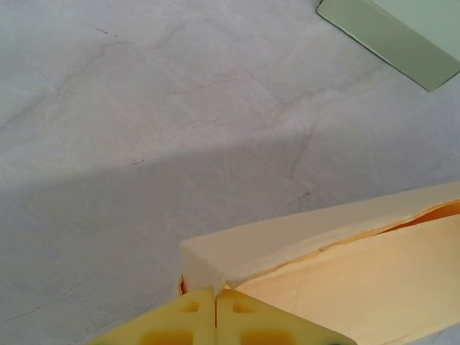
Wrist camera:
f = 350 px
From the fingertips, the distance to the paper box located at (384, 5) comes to 14 inches.
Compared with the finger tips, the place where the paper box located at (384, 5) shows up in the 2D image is higher.
